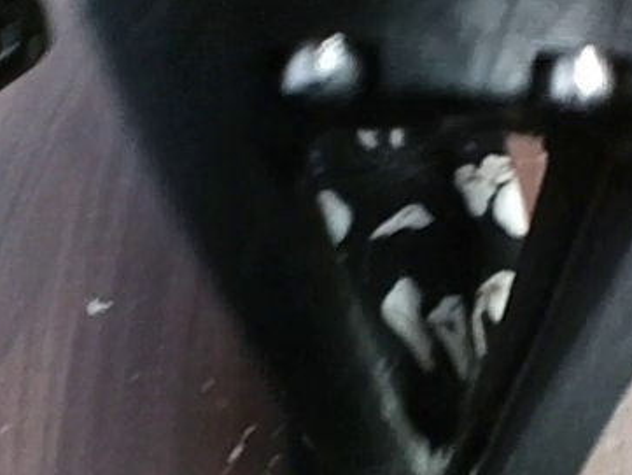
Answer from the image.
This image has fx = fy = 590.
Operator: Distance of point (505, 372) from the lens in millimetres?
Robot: 61 millimetres
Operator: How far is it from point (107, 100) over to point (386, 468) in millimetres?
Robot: 168 millimetres
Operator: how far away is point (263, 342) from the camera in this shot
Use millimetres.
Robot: 54 millimetres
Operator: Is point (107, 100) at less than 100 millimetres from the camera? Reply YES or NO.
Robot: NO
